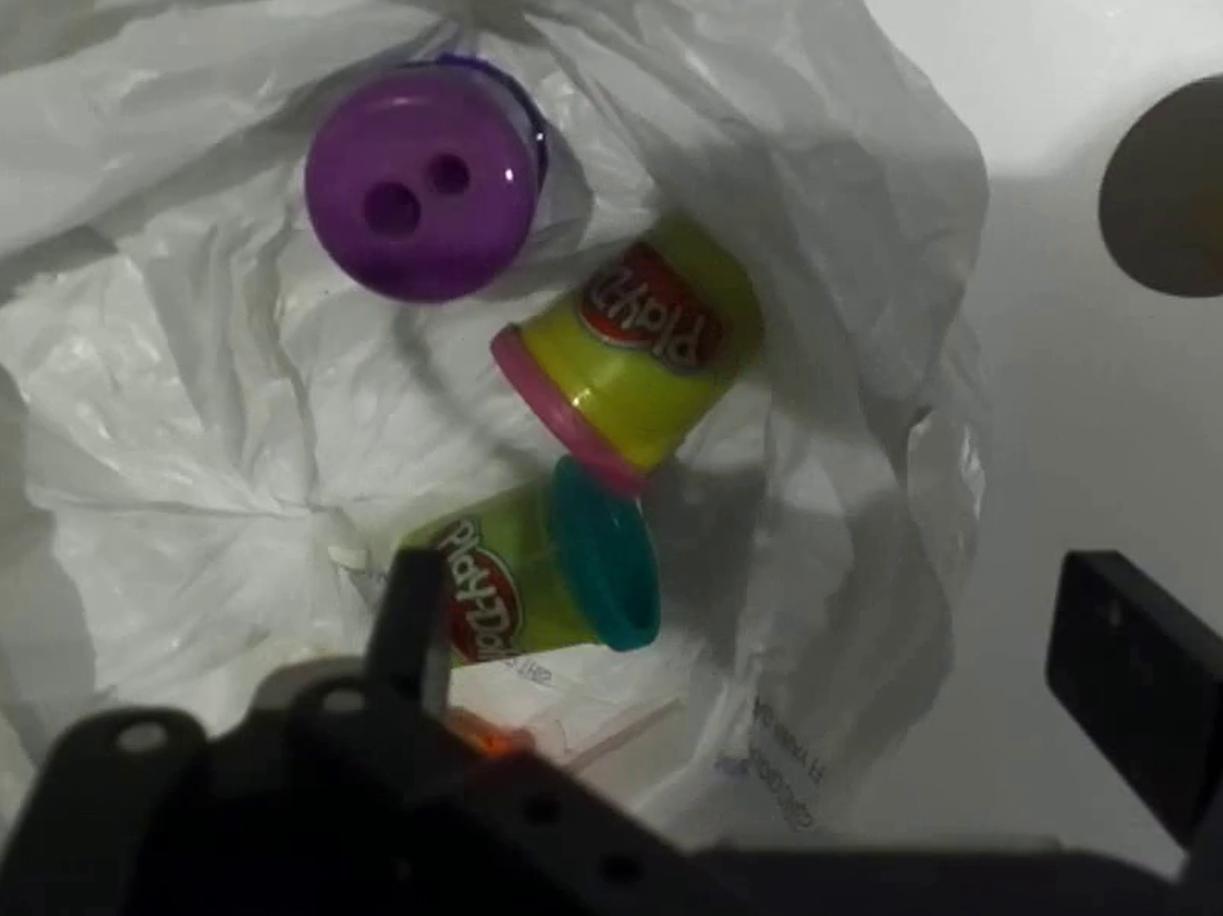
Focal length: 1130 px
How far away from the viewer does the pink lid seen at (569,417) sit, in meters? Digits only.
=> 0.244
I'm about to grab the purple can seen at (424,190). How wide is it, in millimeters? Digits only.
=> 48
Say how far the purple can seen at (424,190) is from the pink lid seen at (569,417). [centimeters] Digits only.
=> 5.8
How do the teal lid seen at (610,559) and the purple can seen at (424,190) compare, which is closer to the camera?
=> purple can
